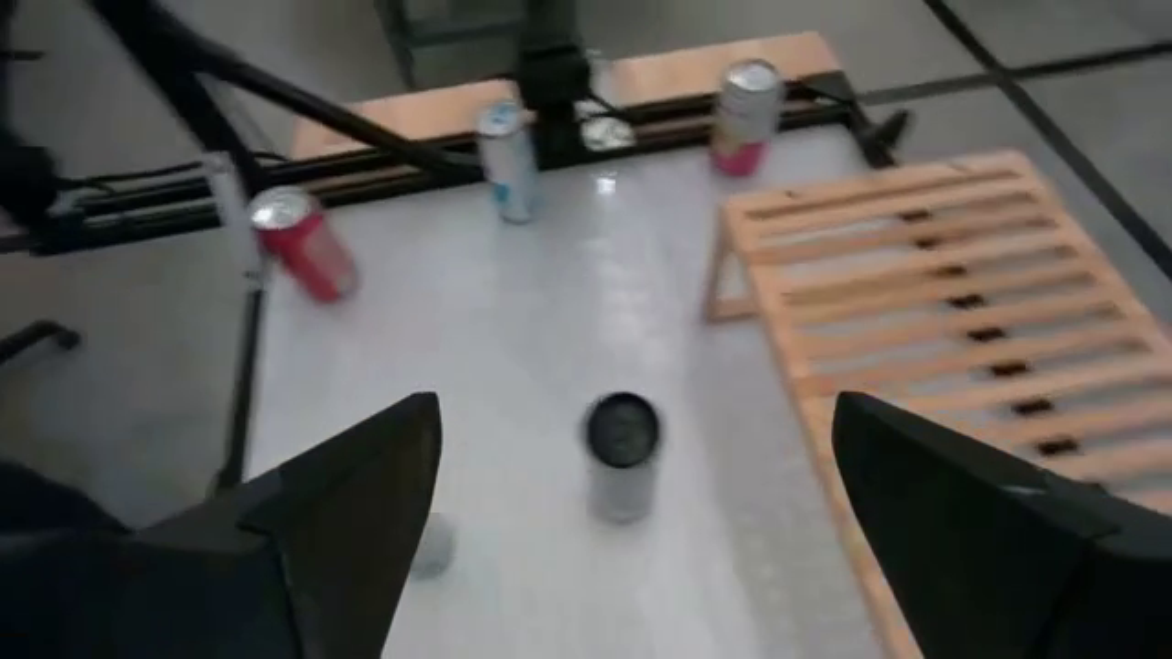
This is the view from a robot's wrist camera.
- Imagine showing someone this image flipped left-to-right; which object would they see farther left, the grey can at <625, 440> or the red can at <286, 216>? Return JSON.
- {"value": "the grey can"}
- If the red can at <286, 216> were moved slightly rightward in the frame, would it get farther from the grey can at <625, 440> in the image? Return JSON.
- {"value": "no"}
- Starting a slow upward pan at the bottom of the picture, which would a viewer see before the other: the red can at <286, 216> or the grey can at <625, 440>? Return JSON.
- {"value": "the grey can"}
